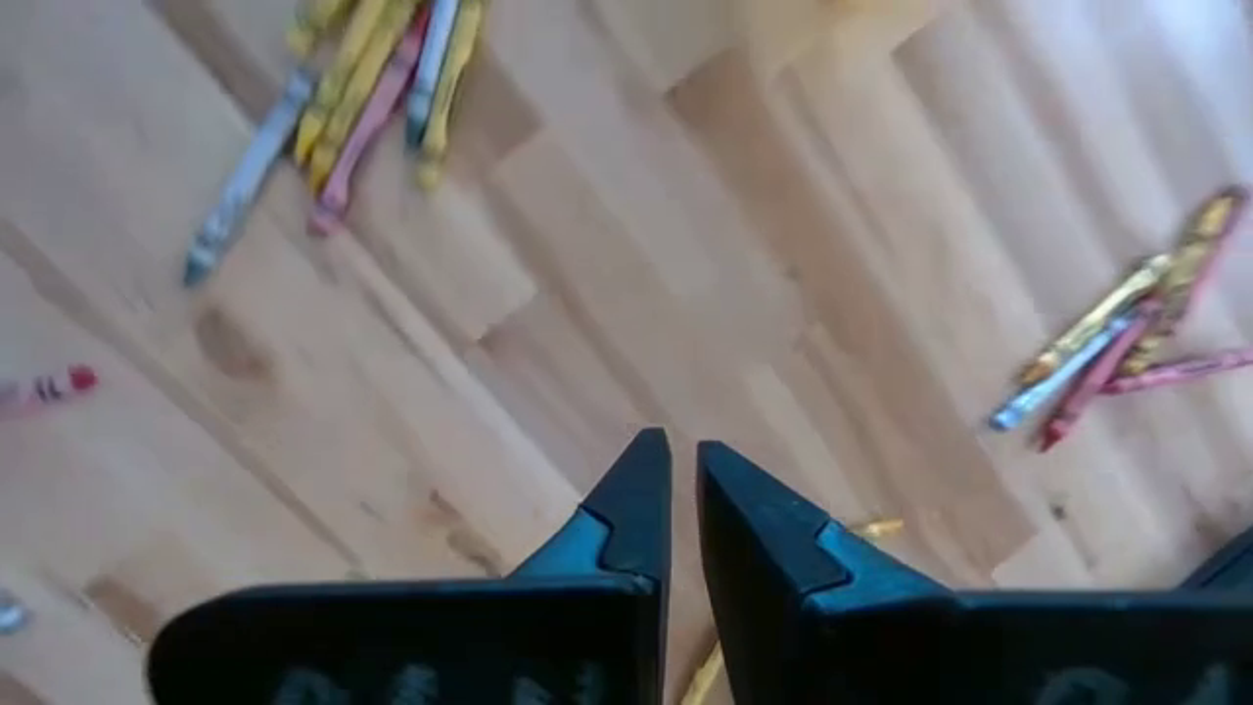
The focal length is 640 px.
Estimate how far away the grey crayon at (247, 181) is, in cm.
24.2
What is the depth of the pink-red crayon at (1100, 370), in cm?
31.0
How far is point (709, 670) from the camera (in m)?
0.31
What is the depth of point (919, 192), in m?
0.28
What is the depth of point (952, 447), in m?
0.31
